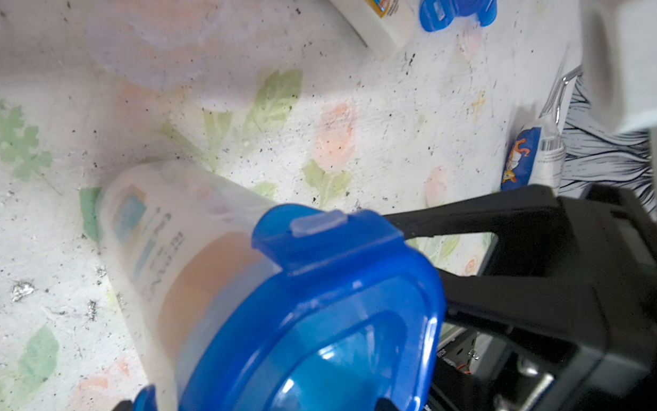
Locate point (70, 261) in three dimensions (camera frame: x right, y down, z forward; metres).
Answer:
(-0.133, 0.027, 0.162)

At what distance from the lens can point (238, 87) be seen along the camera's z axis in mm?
208

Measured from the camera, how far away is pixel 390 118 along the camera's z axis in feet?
1.034

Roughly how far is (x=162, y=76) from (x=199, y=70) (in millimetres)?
21

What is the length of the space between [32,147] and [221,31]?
11.1cm

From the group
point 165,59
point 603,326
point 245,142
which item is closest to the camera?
point 603,326

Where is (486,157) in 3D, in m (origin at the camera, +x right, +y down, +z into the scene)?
(0.173, -0.051, 0.454)

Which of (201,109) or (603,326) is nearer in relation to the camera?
(603,326)

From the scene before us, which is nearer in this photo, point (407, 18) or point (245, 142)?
point (245, 142)

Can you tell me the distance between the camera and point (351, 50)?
10.41 inches

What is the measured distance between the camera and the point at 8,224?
139mm

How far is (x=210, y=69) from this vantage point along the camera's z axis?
0.632 feet

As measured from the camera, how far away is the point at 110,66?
0.512 feet

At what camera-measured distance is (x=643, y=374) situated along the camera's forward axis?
0.342ft

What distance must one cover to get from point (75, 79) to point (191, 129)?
0.061 meters

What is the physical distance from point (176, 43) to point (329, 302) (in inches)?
6.25

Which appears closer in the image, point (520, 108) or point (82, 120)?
point (82, 120)

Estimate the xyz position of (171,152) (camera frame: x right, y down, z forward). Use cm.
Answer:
(-8.8, -2.8, 18.7)

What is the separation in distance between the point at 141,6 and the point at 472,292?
0.589 feet

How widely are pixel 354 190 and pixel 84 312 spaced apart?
213mm

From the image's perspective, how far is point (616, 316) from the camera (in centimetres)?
10.9

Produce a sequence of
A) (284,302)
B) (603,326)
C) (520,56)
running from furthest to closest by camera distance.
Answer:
(520,56), (603,326), (284,302)

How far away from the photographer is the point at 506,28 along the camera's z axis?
0.405m
